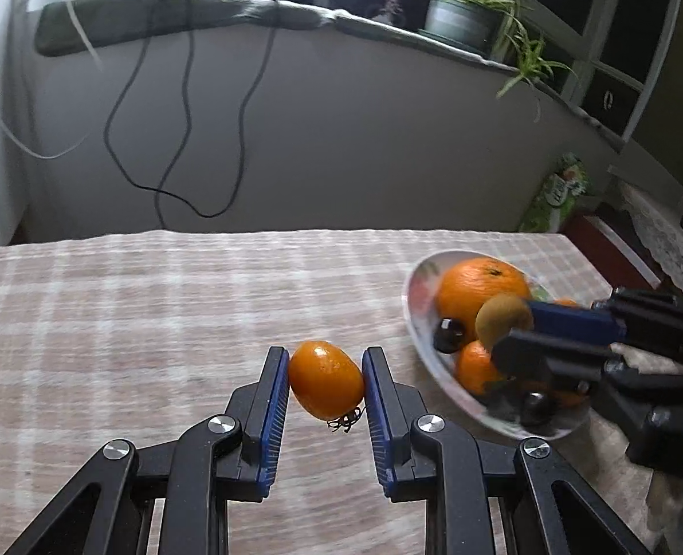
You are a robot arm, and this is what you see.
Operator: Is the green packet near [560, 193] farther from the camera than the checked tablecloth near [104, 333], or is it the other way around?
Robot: green packet
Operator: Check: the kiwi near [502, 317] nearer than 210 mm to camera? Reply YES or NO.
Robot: YES
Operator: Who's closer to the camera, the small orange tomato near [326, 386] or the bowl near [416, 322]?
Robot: small orange tomato
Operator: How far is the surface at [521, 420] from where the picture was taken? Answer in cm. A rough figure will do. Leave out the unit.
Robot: 19
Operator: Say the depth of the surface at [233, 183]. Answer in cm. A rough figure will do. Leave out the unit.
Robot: 55
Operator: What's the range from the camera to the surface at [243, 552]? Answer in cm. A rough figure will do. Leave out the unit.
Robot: 12
